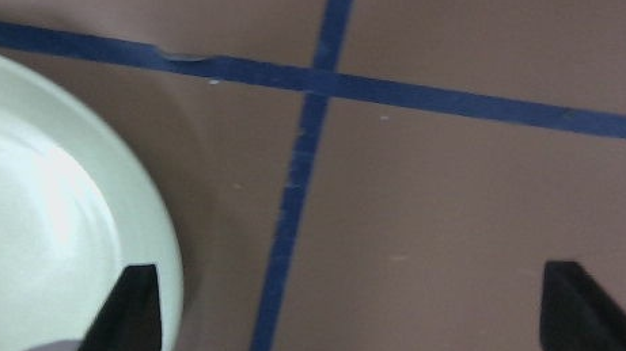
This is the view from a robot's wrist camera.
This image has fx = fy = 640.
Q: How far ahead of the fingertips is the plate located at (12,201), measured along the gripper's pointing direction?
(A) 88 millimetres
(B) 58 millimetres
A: A
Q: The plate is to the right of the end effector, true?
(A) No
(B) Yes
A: A
